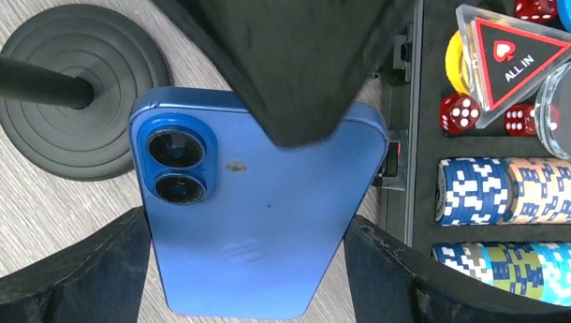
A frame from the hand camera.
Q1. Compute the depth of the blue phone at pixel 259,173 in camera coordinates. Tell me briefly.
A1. That's 11.7 cm.

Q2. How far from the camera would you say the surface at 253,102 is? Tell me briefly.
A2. That's 8.0 cm.

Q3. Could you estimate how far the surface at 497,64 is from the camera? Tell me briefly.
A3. It's about 24.1 cm away.

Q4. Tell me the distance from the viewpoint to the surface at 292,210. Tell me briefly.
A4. Estimated at 13.0 cm.

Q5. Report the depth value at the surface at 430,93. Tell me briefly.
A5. The depth is 23.9 cm.

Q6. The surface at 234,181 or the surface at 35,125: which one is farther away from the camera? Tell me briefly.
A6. I'd go with the surface at 35,125.

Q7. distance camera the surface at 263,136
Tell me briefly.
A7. 10.7 cm, roughly.

